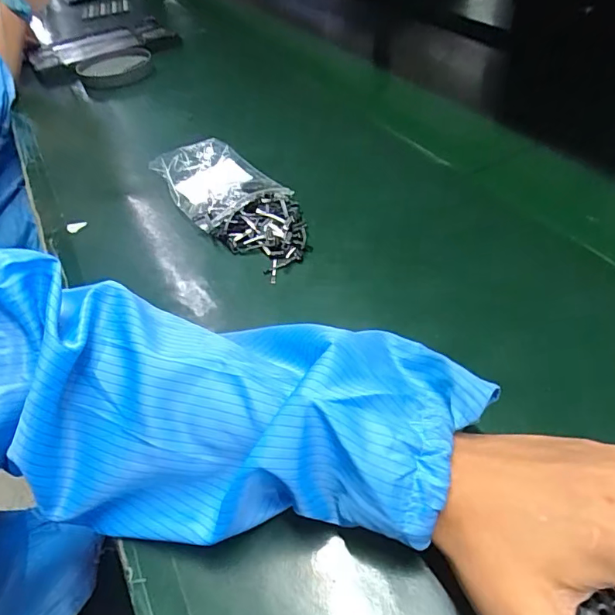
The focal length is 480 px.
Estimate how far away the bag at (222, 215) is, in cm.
46.3
